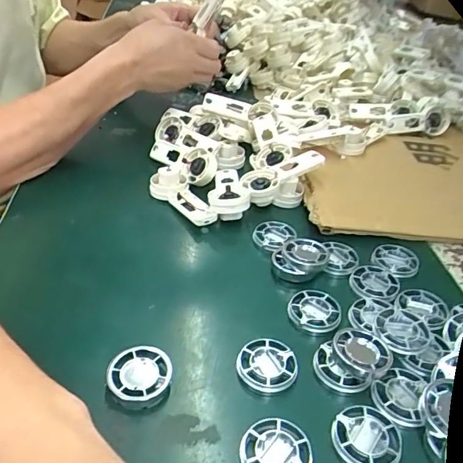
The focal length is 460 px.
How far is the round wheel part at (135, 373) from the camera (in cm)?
29.2
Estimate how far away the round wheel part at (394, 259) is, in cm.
40.4
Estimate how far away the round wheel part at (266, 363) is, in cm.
30.6
